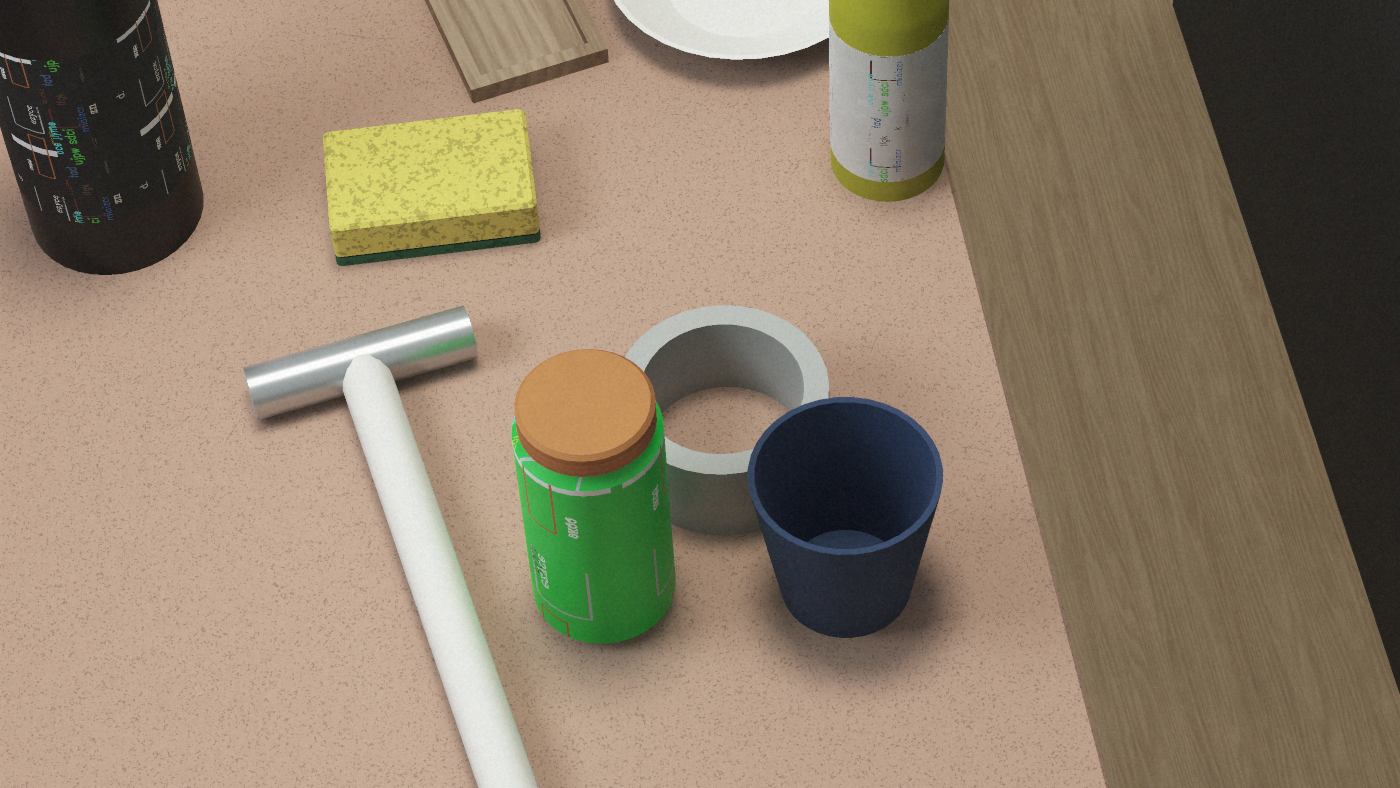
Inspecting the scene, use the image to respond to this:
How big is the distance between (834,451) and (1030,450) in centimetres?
95.5

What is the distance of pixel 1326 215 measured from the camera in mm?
2308

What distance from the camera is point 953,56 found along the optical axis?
8.786 feet

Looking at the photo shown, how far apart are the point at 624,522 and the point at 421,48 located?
1.330 feet

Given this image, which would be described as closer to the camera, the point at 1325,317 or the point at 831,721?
the point at 831,721

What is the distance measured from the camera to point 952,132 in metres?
2.628

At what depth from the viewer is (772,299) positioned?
162.2 centimetres

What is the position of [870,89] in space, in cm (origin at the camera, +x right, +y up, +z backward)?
(8.2, 14.7, -159.4)

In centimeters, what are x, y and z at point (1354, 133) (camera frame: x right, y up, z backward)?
(43.7, 17.4, -220.6)

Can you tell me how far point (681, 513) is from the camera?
1530 mm

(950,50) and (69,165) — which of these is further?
(950,50)

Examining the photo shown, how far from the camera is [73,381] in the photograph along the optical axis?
160.7cm

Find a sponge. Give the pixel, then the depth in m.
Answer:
(430, 187), 1.635 m

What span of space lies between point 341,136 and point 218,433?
0.569 feet

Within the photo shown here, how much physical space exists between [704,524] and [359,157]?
27.5cm

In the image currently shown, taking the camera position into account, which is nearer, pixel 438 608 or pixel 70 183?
pixel 438 608

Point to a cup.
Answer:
[845,502]

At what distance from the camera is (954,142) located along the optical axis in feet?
8.600

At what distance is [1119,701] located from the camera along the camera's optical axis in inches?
90.48
